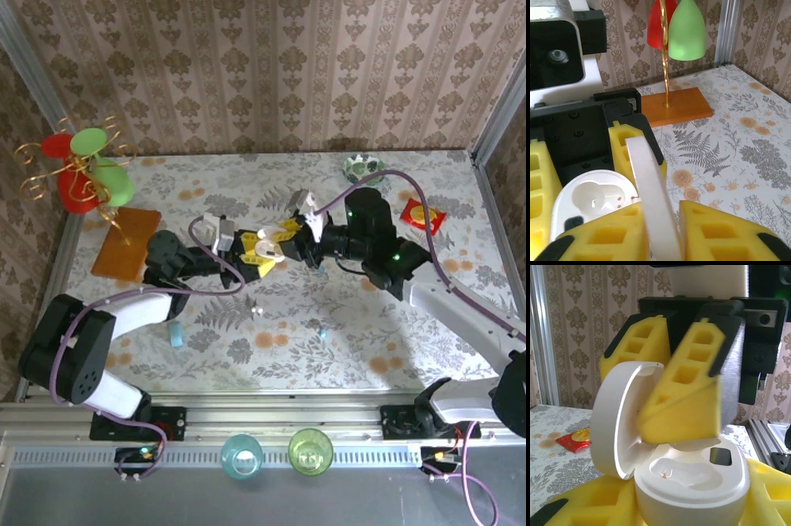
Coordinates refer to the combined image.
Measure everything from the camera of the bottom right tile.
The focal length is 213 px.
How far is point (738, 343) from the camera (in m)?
0.097
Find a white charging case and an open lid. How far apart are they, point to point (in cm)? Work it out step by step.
White charging case: pixel (698, 485), depth: about 6.4 cm
Open lid: pixel (614, 423), depth: about 5.9 cm
Offset across the image: about 3.1 cm
Depth offset = 6.4 - 5.9 = 0.5 cm
Total distance = sqrt(offset across the image^2 + depth offset^2) = sqrt(3.1^2 + 0.5^2) = 3.1 cm
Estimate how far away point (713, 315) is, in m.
0.107
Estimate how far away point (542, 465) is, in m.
0.449
